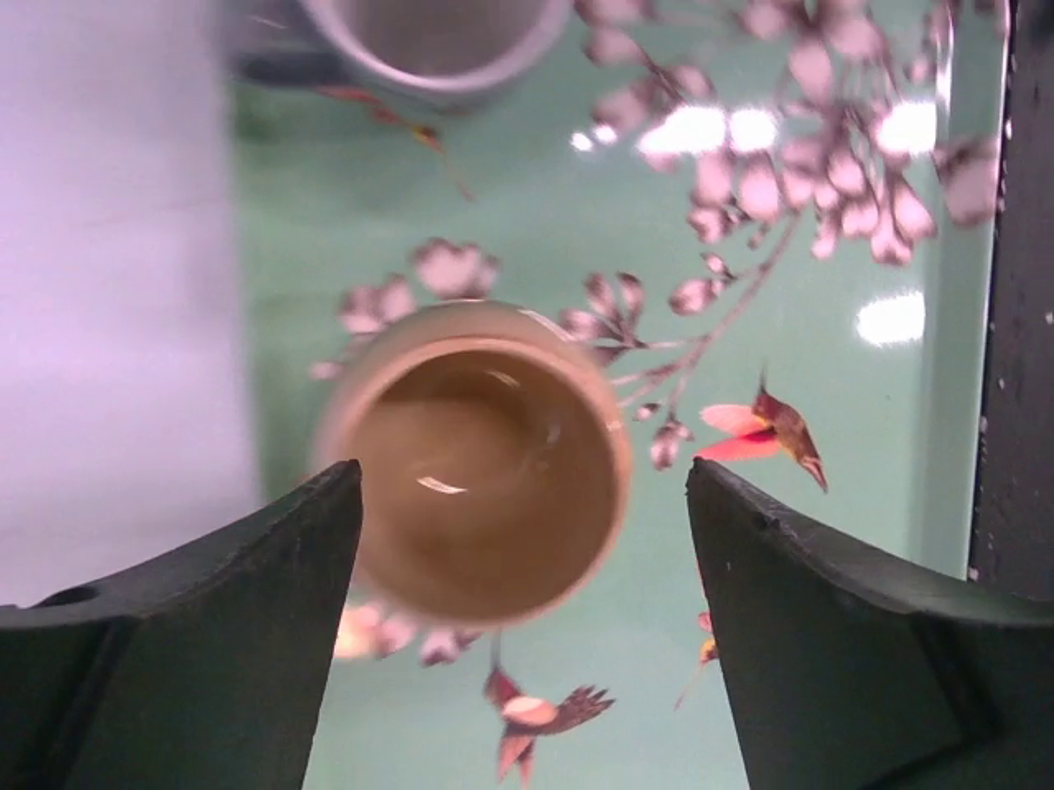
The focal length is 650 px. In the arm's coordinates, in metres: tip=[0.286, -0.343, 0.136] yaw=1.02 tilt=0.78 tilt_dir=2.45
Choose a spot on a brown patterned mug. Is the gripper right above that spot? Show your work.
Brown patterned mug: at (481, 423)
Going straight down, the gripper lands at: (490, 412)
Gap right in the image ≈ -0.004 m
Gap up in the image ≈ -0.005 m
Image right, in the arm's axes = (cos(yaw), sin(yaw)) = (cos(1.02), sin(1.02)) = (0.523, 0.852)
Image up, in the arm's axes = (-sin(yaw), cos(yaw)) = (-0.852, 0.523)
Move = gap right × image right + gap up × image up = -0.004 × (0.523, 0.852) + (-0.005) × (-0.852, 0.523) = (0.002, -0.006) m
Target = tip + move = (0.286, -0.343) + (0.002, -0.006) = (0.288, -0.349) m
Distance to move = √(0.002² + (-0.006)²) = 0.006 m
Lined up (within 0.02 m)? 0.006 < 0.02, so yes
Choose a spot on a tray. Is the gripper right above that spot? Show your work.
Tray: at (825, 267)
Going straight down, the gripper lands at: (490, 412)
Gap right in the image ≈ 0.147 m
Gap up in the image ≈ 0.059 m
Image right, in the arm's axes = (cos(yaw), sin(yaw)) = (cos(1.02), sin(1.02)) = (0.523, 0.852)
Image up, in the arm's axes = (-sin(yaw), cos(yaw)) = (-0.852, 0.523)
Move = gap right × image right + gap up × image up = 0.147 × (0.523, 0.852) + 0.059 × (-0.852, 0.523) = (0.027, 0.156) m
Target = tip + move = (0.286, -0.343) + (0.027, 0.156) = (0.313, -0.187) m
Distance to move = √(0.027² + 0.156²) = 0.158 m
Lined up (within 0.02 m)? 0.158 ≥ 0.02, so no
